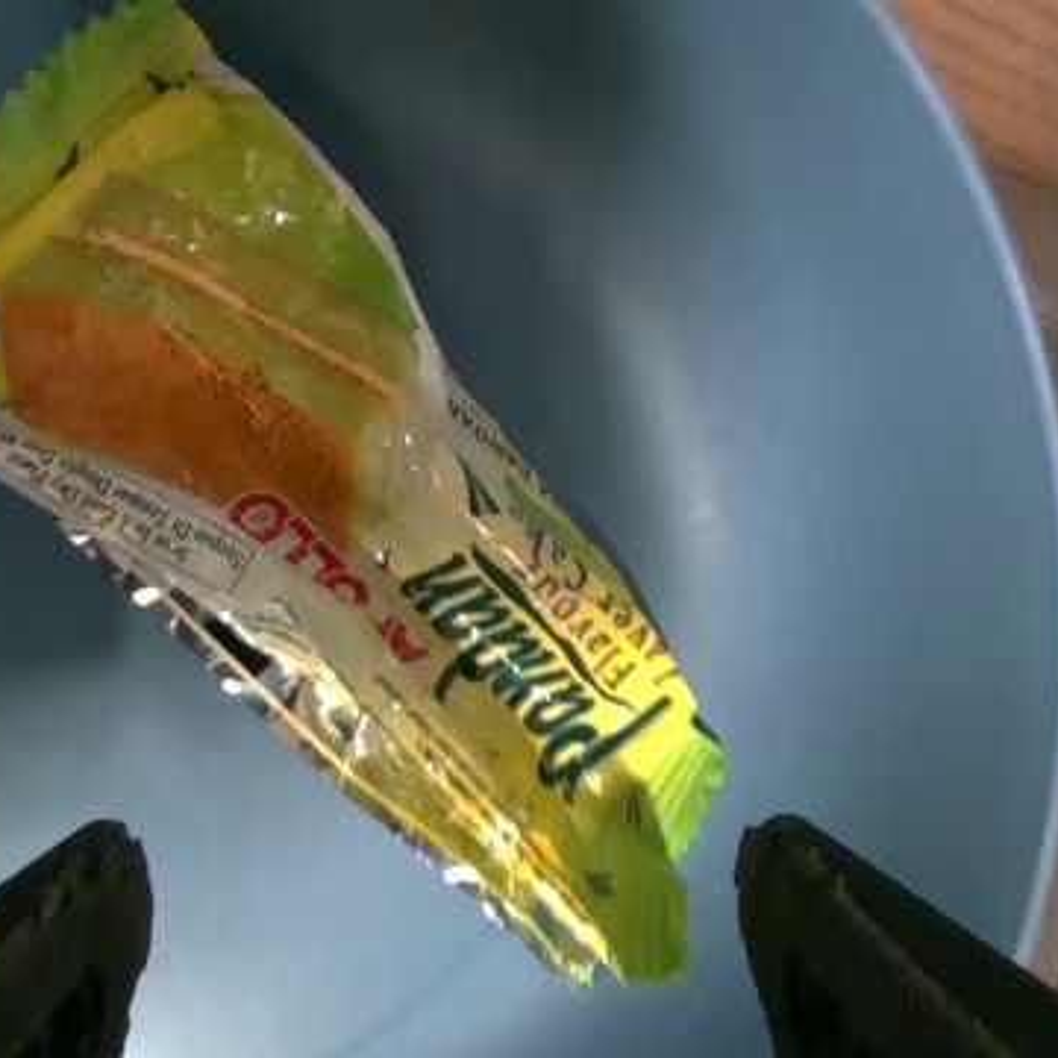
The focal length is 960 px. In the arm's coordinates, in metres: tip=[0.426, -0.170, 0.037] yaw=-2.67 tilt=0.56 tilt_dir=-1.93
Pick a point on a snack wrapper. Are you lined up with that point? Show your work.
Snack wrapper: at (113, 304)
Where the gripper would land: (342, 784)
Error right in the picture ≈ -0.026 m
Error up in the picture ≈ 0.056 m
Picture right, in the arm's axes = (cos(yaw), sin(yaw)) = (cos(-2.67), sin(-2.67)) = (-0.891, -0.454)
Picture up, in the arm's axes = (-sin(yaw), cos(yaw)) = (0.454, -0.891)
Move = error right × picture right + error up × picture up = -0.026 × (-0.891, -0.454) + 0.056 × (0.454, -0.891) = (0.049, -0.038) m
New position = tip + move = (0.426, -0.170) + (0.049, -0.038) = (0.475, -0.208) m
Distance to move = √(0.049² + (-0.038)²) = 0.062 m
Lined up (within 0.02 m)? 0.062 ≥ 0.02, so no
